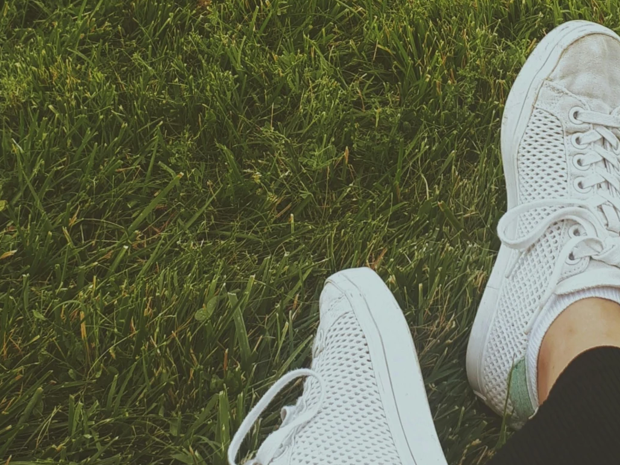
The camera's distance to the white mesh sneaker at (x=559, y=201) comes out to 0.607 m.
